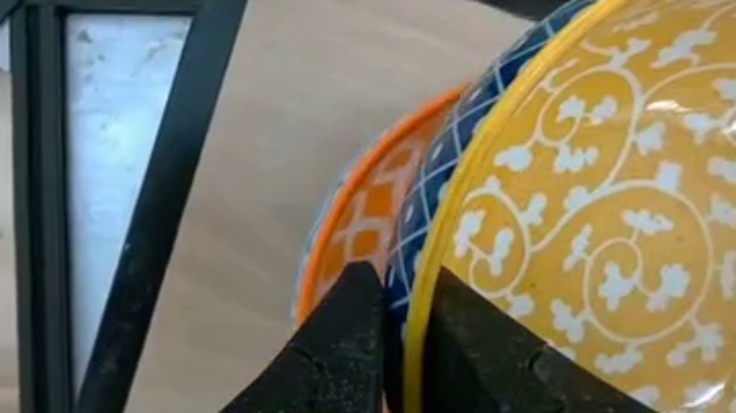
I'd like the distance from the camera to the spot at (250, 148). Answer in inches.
7.4
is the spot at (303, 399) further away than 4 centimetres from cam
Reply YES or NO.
YES
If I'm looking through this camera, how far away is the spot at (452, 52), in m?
0.203
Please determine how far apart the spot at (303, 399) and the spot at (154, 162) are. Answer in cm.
10.4
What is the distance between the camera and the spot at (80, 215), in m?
0.319
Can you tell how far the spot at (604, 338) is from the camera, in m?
0.136
